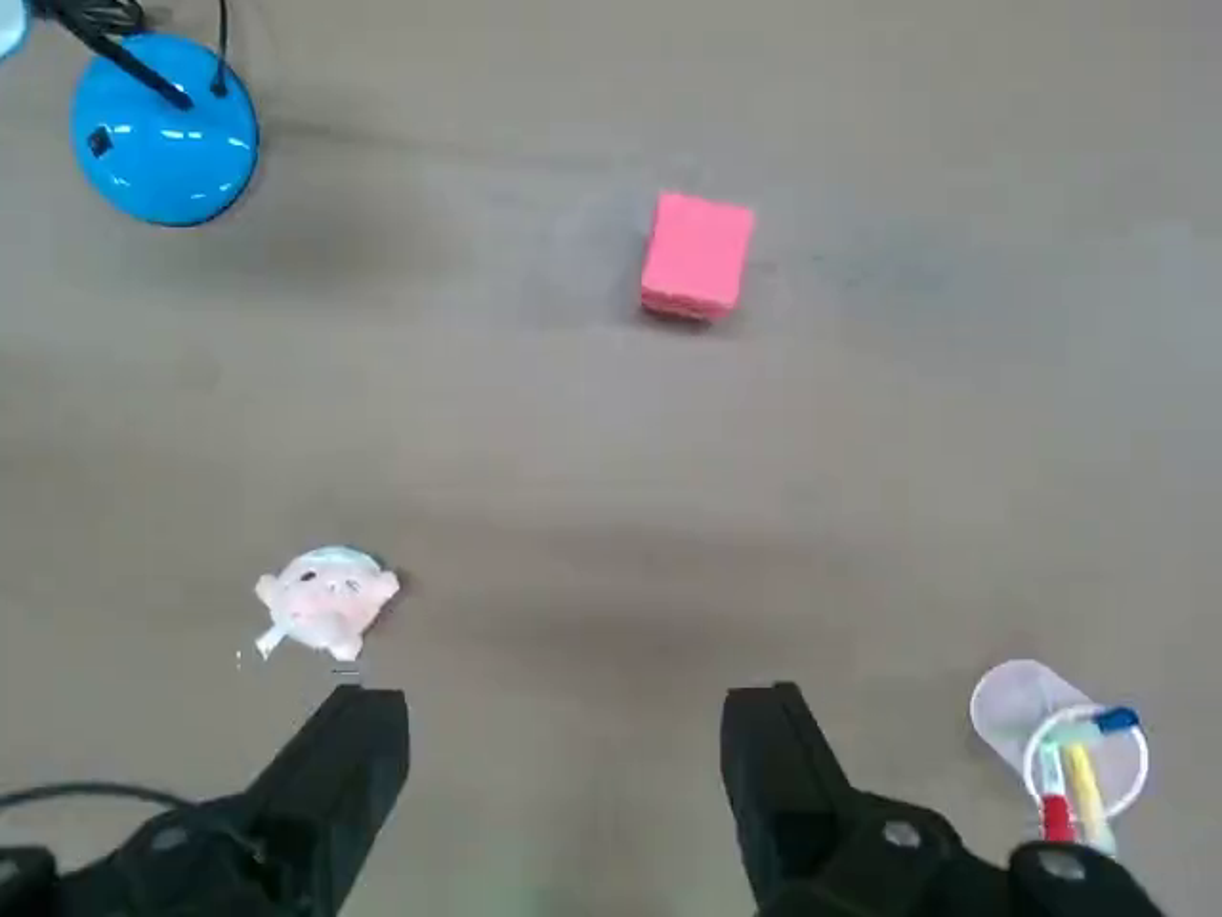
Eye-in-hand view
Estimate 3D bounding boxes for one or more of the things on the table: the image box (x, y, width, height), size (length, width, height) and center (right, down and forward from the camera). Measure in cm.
- pink block: [642, 193, 112, 126], [7.0, 6.1, 12.3], [5.5, -13.5, 52.5] cm
- small plush doll: [256, 546, 143, 115], [10.7, 8.4, 5.9], [-22.8, 11.2, 59.6] cm

